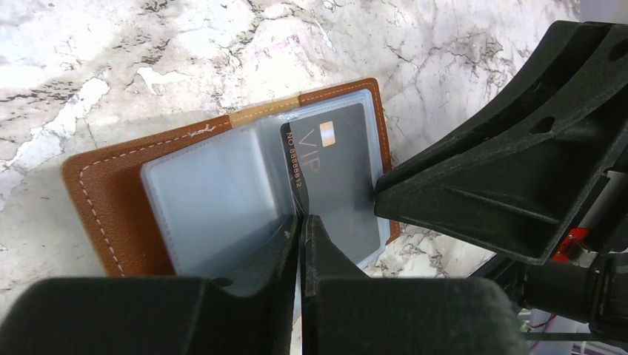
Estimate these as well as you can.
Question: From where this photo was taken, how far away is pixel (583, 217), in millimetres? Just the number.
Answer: 138

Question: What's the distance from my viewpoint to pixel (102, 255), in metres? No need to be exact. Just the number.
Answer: 0.10

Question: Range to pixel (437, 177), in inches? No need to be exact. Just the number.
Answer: 6

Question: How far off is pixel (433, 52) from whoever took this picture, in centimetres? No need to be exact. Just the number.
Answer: 23

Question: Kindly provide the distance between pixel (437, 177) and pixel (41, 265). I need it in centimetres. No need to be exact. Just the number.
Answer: 15

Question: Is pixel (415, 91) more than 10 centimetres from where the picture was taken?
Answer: Yes

